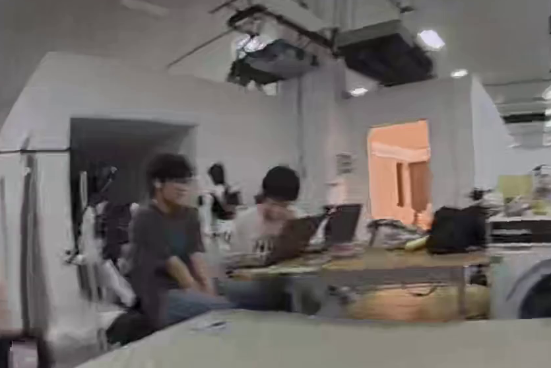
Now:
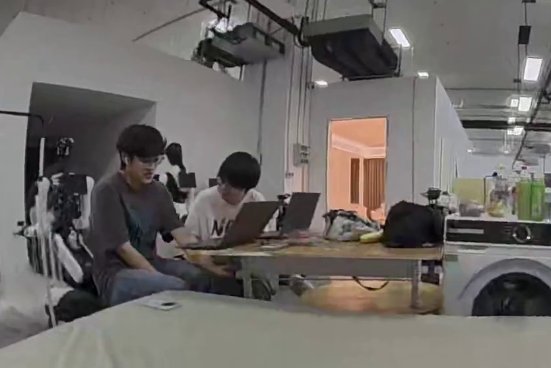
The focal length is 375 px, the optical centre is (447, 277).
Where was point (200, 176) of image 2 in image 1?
[245, 193]
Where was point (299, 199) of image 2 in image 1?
[341, 211]
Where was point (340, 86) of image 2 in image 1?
[377, 93]
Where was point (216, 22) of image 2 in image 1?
[247, 42]
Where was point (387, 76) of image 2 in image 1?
[422, 79]
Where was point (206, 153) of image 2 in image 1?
[248, 170]
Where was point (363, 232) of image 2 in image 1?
[407, 240]
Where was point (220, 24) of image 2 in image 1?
[251, 43]
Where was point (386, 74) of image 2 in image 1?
[421, 77]
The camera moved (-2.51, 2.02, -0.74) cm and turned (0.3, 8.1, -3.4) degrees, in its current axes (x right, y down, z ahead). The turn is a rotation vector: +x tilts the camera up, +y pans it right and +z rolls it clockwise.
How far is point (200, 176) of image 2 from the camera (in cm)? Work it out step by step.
In image 1: (245, 193)
Lens distortion: too large to triangulate
Depth ~ 462.5 cm
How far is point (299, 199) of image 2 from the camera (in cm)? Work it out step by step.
In image 1: (341, 211)
Lens distortion: too large to triangulate
Depth ~ 161.3 cm
